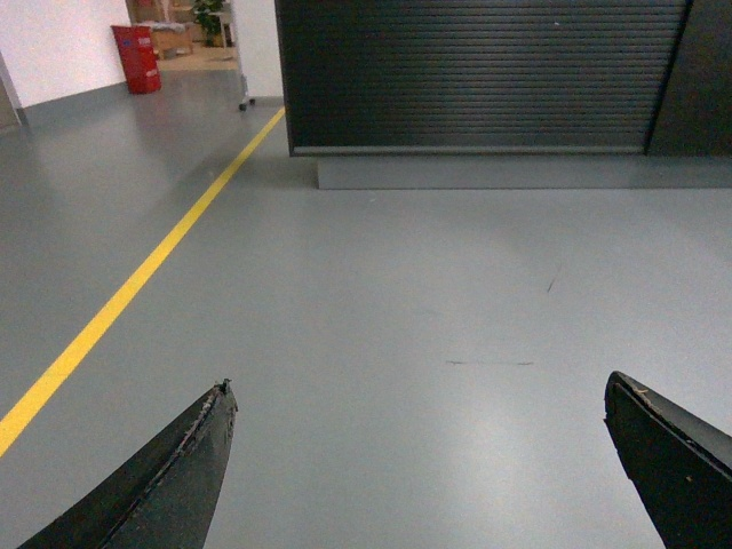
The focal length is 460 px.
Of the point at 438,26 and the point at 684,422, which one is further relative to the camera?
the point at 438,26

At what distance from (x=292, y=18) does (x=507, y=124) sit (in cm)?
80.4

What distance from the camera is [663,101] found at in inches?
61.86

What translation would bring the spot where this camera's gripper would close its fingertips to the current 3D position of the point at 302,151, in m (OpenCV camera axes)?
(-0.282, -0.499, 1.569)

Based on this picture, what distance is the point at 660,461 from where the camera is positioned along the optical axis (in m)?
0.082

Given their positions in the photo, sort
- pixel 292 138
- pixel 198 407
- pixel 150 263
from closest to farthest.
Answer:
pixel 198 407 < pixel 150 263 < pixel 292 138

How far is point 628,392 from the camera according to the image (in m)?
0.090

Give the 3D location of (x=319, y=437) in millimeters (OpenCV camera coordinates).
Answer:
(-101, 270, 792)

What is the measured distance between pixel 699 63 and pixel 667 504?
75.24 inches

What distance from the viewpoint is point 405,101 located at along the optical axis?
5.204ft

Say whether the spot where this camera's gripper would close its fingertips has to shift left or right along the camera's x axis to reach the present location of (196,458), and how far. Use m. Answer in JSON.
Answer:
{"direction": "left", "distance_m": 0.041}

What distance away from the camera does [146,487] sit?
0.227ft

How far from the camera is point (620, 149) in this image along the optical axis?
167.1cm

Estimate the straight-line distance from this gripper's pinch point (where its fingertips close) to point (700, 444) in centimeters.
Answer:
5.1

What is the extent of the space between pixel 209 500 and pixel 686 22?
1.910 m

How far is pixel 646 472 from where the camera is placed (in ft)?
0.281

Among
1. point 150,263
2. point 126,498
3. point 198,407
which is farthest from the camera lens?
point 150,263

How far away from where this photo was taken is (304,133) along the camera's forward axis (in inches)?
64.71

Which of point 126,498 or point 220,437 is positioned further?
point 220,437

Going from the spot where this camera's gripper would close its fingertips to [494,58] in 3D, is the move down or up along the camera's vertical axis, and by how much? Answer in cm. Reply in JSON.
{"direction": "up", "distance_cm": 76.6}

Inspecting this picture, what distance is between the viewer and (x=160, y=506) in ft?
0.234

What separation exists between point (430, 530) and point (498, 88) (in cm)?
140.9

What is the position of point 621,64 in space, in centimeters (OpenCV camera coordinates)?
(81.6, -73.0, 152.7)

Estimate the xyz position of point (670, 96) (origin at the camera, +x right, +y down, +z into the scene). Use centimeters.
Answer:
(100.5, -63.7, 156.4)

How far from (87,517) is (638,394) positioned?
95 millimetres

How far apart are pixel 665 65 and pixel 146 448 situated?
1.918 metres

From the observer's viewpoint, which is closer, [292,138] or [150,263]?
[150,263]
